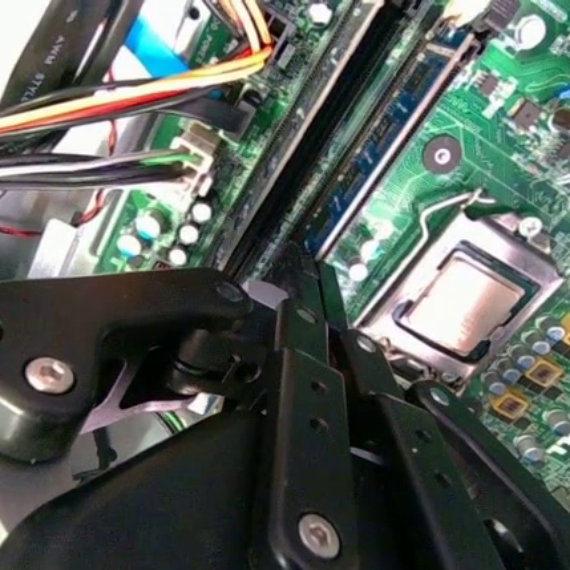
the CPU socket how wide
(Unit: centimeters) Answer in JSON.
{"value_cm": 5.6}
